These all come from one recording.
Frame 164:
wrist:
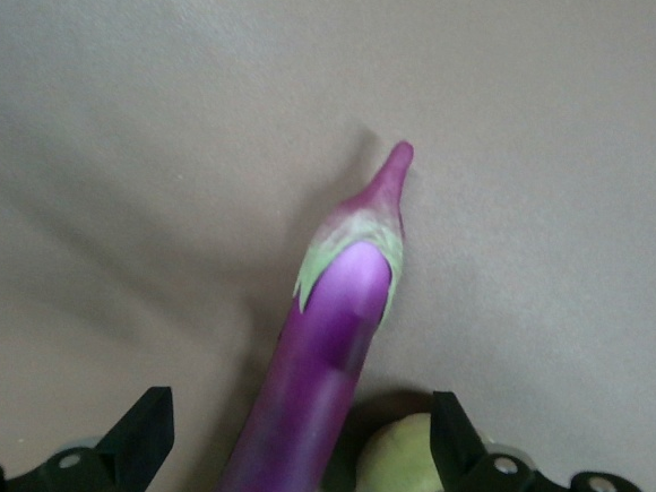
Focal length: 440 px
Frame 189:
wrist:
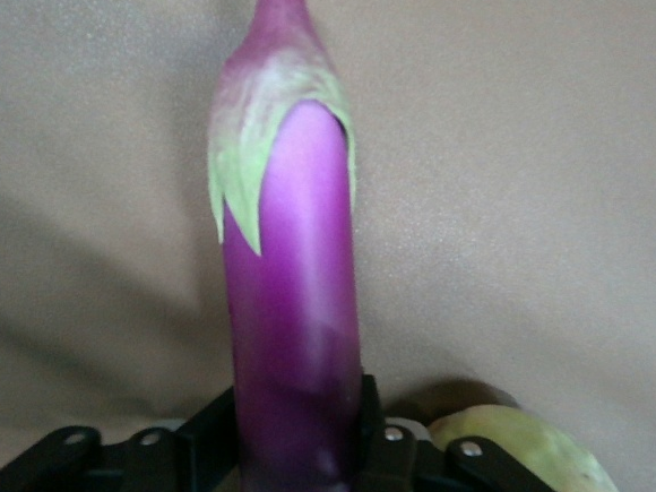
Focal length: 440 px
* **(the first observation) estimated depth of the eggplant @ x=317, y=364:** 16 centimeters
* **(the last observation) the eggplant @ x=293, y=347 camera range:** 11 centimeters
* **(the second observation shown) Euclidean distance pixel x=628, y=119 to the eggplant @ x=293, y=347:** 15 centimeters
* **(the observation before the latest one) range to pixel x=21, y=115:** 17 centimeters
